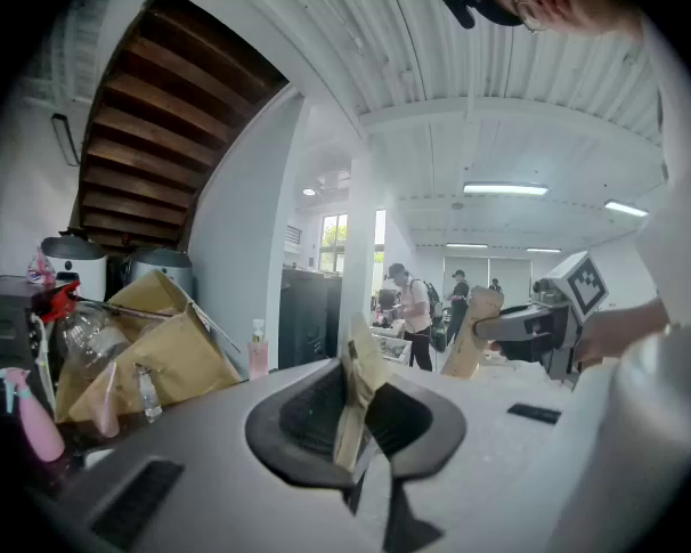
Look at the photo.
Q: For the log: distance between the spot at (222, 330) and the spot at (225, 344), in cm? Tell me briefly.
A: Going straight from the spot at (222, 330) to the spot at (225, 344) covers 11.8 cm.
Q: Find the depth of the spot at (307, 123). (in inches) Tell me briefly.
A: The distance from the camera to the spot at (307, 123) is 40.4 in.
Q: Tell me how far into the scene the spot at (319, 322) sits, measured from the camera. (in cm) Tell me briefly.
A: Seen from the camera, the spot at (319, 322) lies at a depth of 145.1 cm.
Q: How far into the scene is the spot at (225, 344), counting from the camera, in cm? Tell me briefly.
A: The camera sees the spot at (225, 344) at a depth of 114.0 cm.
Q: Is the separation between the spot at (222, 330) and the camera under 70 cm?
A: no
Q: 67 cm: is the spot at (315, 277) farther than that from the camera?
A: yes
